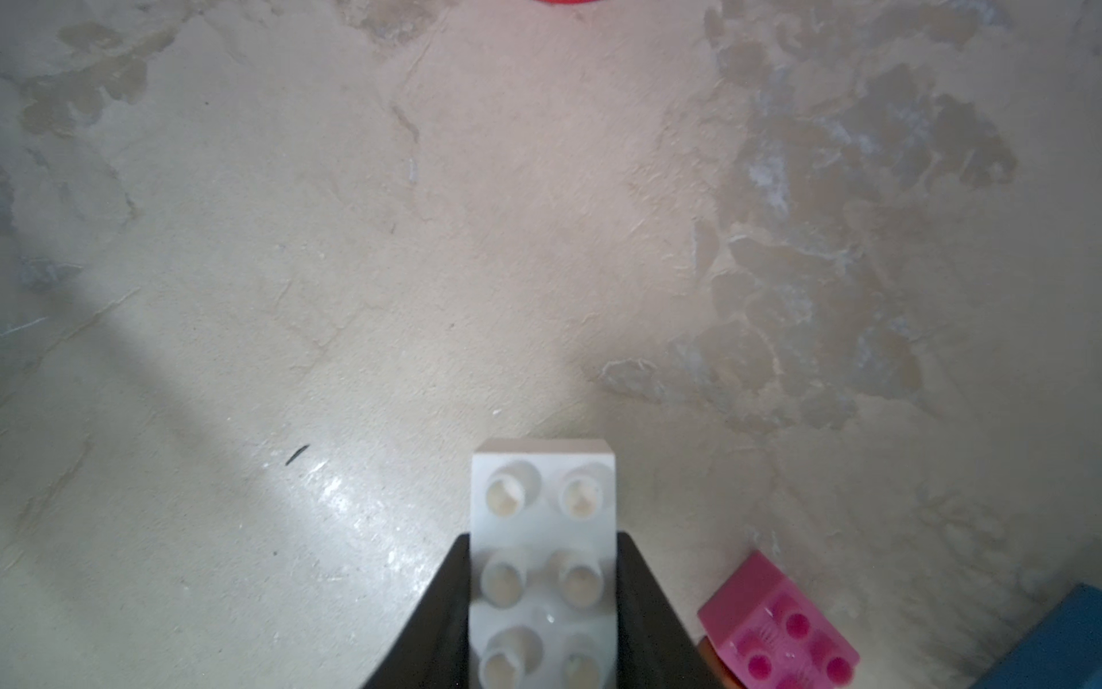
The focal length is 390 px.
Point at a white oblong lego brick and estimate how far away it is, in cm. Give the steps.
Position in the image: (514, 482)
Edges: (486, 507), (536, 469)
Size in pixels = √((536 - 486)² + (507 - 469)²) = 63 px
Physical size ≈ 1.3 cm
Distance = focal length × physical size / size in pixels = 390 × 1.3 / 63 = 8.0 cm
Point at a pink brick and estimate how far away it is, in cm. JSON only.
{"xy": [778, 644], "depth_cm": 12.2}
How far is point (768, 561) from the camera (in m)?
0.14
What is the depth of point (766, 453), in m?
0.14
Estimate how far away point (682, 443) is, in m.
0.14
